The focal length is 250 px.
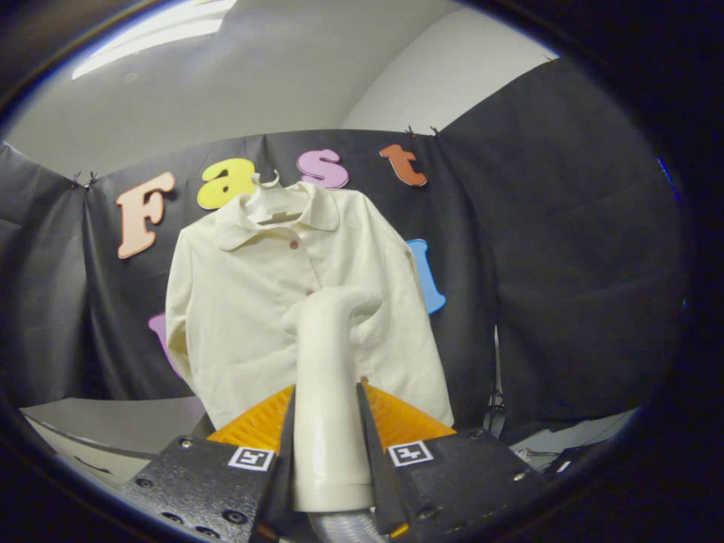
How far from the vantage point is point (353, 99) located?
6.758ft

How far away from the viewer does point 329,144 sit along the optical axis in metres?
0.958

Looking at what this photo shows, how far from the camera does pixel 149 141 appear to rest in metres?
1.272

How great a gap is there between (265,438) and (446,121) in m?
1.709

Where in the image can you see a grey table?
(122,425)

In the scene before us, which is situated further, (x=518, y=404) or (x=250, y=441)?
(x=518, y=404)

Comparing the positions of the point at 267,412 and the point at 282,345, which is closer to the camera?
the point at 267,412

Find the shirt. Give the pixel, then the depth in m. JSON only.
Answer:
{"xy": [270, 285], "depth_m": 0.363}

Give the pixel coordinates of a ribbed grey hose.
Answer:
(345, 527)

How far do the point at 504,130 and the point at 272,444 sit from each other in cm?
131.6

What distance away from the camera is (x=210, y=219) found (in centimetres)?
38.3

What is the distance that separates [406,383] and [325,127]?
3018 mm

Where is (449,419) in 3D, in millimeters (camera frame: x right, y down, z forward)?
(171, 305, 355)

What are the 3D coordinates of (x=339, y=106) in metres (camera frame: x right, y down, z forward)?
(-0.166, -2.087, 2.135)

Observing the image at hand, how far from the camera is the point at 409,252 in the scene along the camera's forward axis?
18.84 inches

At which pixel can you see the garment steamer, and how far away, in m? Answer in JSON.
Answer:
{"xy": [330, 393], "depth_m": 0.099}

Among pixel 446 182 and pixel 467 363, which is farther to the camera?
pixel 446 182

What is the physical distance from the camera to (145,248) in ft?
1.868

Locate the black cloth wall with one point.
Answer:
(559,264)

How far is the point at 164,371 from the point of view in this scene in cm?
52.5

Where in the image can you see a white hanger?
(274,200)

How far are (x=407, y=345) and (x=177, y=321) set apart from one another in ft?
1.226

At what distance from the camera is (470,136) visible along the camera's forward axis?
3.207 feet
